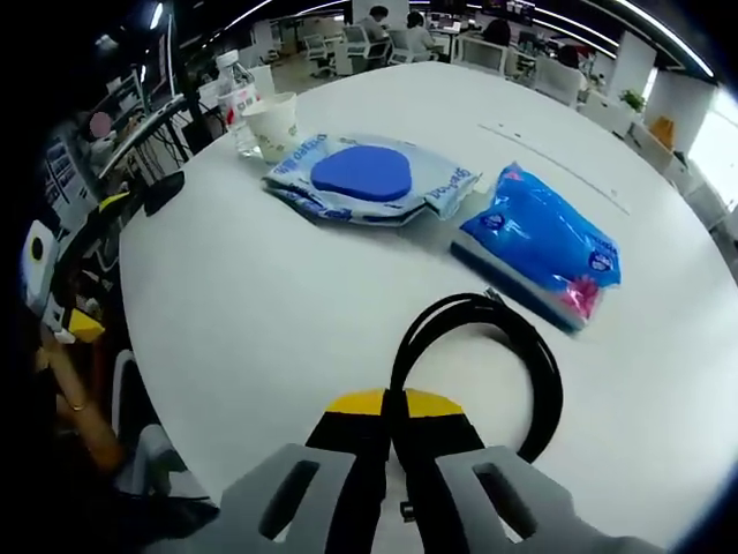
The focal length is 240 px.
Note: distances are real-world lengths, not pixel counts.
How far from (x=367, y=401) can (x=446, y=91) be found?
2.045 feet

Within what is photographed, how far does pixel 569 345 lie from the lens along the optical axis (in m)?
0.15

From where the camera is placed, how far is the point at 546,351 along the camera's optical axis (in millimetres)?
140

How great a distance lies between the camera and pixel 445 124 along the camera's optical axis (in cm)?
32.8

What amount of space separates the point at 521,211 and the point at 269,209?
0.784ft

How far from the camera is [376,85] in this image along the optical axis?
1.502 ft

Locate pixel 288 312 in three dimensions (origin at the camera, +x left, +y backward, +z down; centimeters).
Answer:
(7.7, -17.4, 2.4)

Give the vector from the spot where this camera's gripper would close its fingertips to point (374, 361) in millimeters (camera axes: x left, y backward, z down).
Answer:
(22, -28, -2)

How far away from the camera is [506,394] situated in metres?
0.14

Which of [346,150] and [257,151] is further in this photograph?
[257,151]

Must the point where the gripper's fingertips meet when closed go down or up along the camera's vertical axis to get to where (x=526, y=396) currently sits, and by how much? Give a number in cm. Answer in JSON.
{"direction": "down", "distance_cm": 2.6}

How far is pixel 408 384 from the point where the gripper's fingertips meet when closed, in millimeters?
23

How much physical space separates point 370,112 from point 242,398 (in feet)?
1.45

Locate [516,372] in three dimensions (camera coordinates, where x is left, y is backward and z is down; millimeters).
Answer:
(-89, -148, 65)

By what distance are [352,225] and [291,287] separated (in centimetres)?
7.8

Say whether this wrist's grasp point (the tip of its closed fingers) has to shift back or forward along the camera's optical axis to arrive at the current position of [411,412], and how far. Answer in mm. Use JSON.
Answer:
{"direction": "back", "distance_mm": 39}

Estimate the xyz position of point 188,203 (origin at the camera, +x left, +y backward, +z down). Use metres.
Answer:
(0.297, -0.255, -0.113)

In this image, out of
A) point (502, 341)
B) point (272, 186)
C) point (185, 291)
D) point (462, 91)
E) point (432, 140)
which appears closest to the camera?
point (502, 341)

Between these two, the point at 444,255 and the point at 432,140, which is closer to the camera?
the point at 444,255

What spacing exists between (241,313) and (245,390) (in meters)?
0.06

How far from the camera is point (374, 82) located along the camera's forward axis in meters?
0.48

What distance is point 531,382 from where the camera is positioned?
0.14m

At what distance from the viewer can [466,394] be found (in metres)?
0.14

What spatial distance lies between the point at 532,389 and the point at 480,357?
0.05 metres

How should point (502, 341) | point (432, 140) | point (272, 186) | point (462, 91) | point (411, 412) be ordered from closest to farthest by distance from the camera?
point (411, 412)
point (502, 341)
point (272, 186)
point (432, 140)
point (462, 91)

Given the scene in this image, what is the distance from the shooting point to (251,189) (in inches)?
9.93

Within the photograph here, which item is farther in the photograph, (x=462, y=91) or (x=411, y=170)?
(x=462, y=91)
